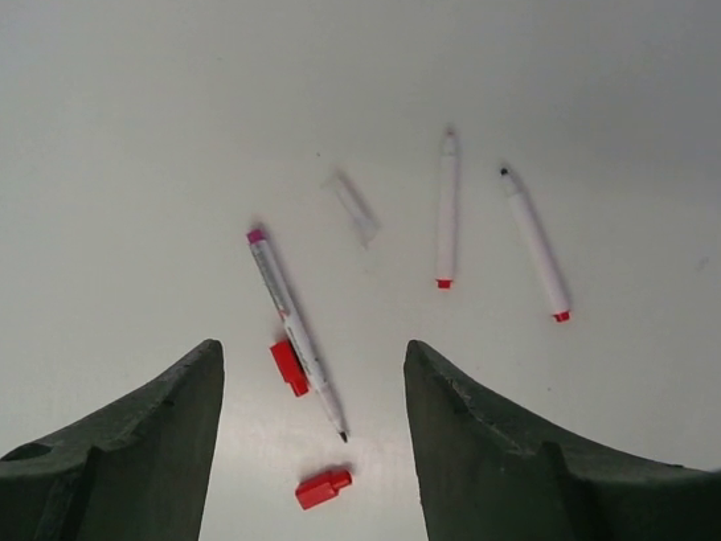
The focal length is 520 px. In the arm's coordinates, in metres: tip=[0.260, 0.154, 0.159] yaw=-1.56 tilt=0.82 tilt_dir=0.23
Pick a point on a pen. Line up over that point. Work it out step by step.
Pen: at (263, 254)
Where the gripper would land: (373, 289)
Error right in the image ≈ -0.065 m
Error up in the image ≈ 0.020 m
Image right, in the arm's axes = (cos(yaw), sin(yaw)) = (cos(-1.56), sin(-1.56)) = (0.011, -1.000)
Image up, in the arm's axes = (-sin(yaw), cos(yaw)) = (1.000, 0.011)
Move = error right * image right + error up * image up = -0.065 * (0.011, -1.000) + 0.020 * (1.000, 0.011) = (0.019, 0.065) m
Goal = tip + move = (0.260, 0.154) + (0.019, 0.065) = (0.279, 0.219) m
Length of the move = sqrt(0.019^2 + 0.065^2) = 0.068 m
Lined up before moving (within 0.02 m)? 0.068 >= 0.02, so no
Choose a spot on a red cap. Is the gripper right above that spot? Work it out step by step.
Red cap: at (316, 491)
Where the gripper would land: (373, 289)
Error right in the image ≈ -0.031 m
Error up in the image ≈ -0.120 m
Image right, in the arm's axes = (cos(yaw), sin(yaw)) = (cos(-1.56), sin(-1.56)) = (0.011, -1.000)
Image up, in the arm's axes = (-sin(yaw), cos(yaw)) = (1.000, 0.011)
Move = error right * image right + error up * image up = -0.031 * (0.011, -1.000) + (-0.120) * (1.000, 0.011) = (-0.120, 0.030) m
Goal = tip + move = (0.260, 0.154) + (-0.120, 0.030) = (0.140, 0.184) m
Length of the move = sqrt((-0.120)^2 + 0.030^2) = 0.124 m
Lined up (within 0.02 m)? 0.124 >= 0.02, so no
